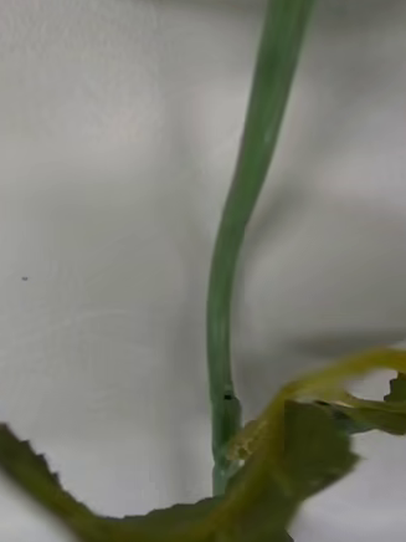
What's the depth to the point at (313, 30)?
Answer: 80 mm
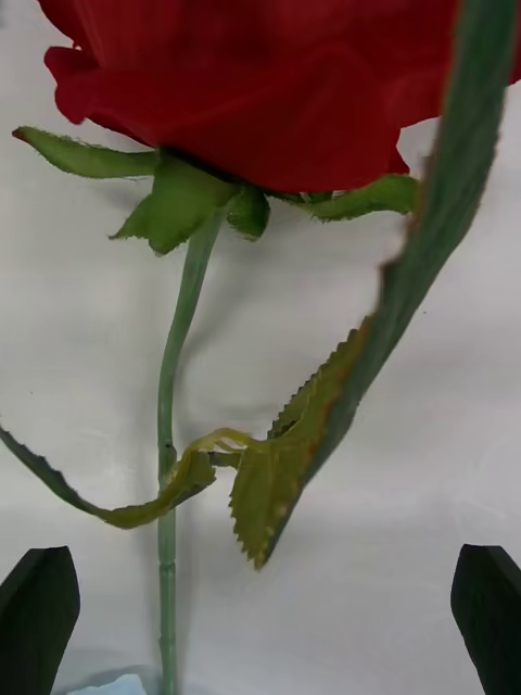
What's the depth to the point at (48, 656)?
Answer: 88 mm
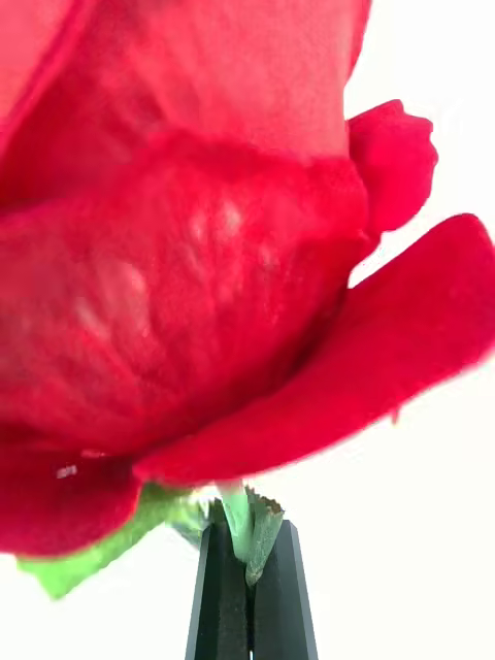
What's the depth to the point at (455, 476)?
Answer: 198 mm
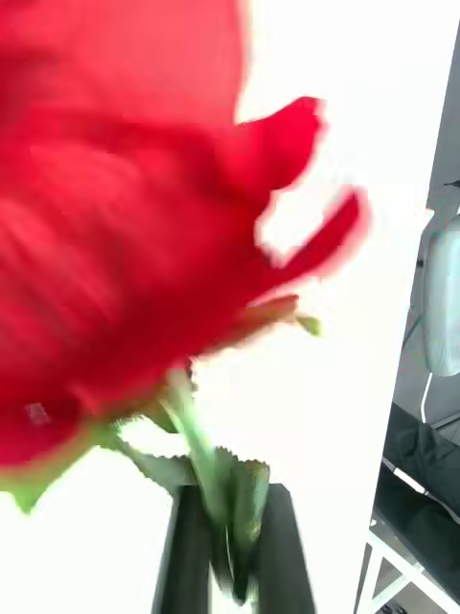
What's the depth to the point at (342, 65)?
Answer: 133 mm
